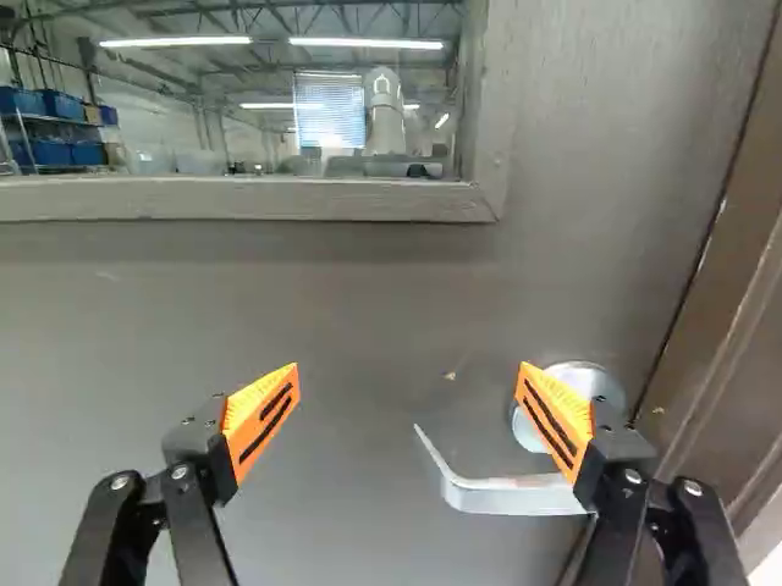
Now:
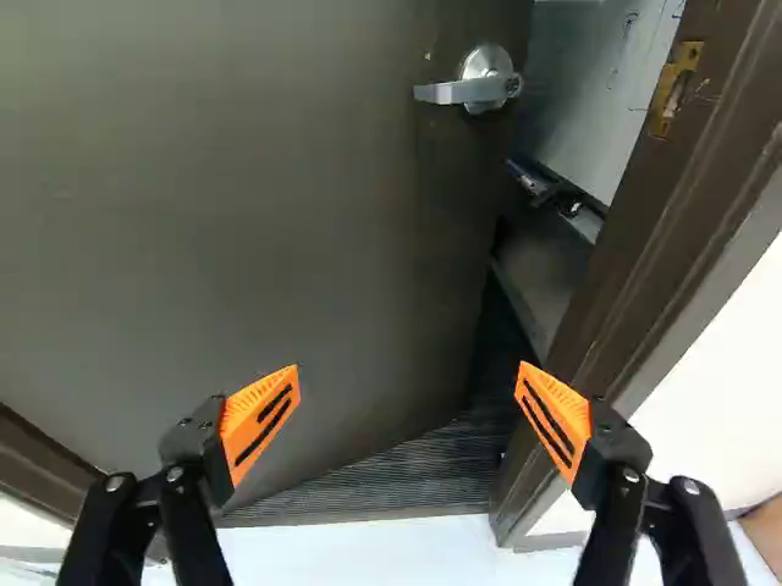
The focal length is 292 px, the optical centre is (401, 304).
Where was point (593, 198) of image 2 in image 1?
hidden
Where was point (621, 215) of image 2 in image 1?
hidden
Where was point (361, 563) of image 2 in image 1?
out of view
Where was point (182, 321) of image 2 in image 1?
hidden
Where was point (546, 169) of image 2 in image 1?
hidden
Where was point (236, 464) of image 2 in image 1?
on the gripper
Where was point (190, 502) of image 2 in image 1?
on the gripper
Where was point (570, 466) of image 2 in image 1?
on the gripper
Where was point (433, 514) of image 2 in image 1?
out of view
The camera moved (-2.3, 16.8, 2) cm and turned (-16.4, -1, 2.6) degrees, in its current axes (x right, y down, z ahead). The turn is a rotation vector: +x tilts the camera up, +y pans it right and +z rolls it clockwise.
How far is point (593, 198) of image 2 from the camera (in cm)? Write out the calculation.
Match in image 1: hidden, so can't triangulate
Estimated depth ~ 81.8 cm
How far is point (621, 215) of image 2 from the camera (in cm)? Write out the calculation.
Match in image 1: hidden, so can't triangulate
Estimated depth ~ 29.4 cm
